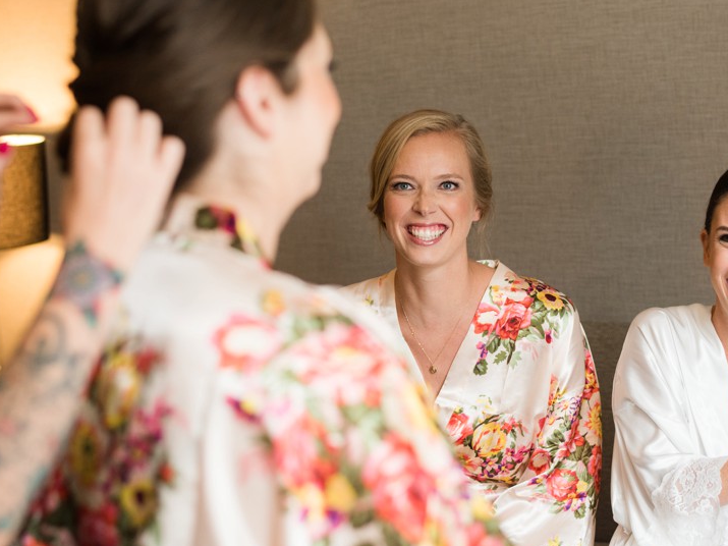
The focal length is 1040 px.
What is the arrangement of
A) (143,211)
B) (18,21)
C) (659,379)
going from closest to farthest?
1. (143,211)
2. (659,379)
3. (18,21)

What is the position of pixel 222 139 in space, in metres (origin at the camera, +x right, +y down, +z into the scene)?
(-0.11, -0.11, 0.83)

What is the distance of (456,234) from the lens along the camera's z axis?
7.92 feet

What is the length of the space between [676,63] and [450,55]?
2.14 ft

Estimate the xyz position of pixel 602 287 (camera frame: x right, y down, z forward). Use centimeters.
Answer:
(68, 4, 294)

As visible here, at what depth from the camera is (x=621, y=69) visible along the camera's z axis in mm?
2819

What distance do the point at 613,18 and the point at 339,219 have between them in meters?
1.04

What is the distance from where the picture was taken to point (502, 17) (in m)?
2.95

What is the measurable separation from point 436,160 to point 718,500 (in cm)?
97

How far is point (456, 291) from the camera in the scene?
248 centimetres

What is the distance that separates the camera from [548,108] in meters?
2.92

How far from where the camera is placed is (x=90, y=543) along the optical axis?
0.81 meters

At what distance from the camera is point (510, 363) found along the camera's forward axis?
2385 mm

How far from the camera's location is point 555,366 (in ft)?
7.68

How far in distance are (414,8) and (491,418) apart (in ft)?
4.36

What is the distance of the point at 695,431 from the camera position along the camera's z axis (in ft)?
7.36

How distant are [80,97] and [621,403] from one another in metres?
1.71

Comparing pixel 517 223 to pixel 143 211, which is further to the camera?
pixel 517 223

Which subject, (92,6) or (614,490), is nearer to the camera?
(92,6)

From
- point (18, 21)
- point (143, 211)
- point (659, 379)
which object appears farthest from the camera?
point (18, 21)

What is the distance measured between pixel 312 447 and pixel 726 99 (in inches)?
90.9

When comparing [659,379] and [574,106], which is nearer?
[659,379]

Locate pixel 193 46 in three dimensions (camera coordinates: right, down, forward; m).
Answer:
(-0.13, -0.17, 0.79)
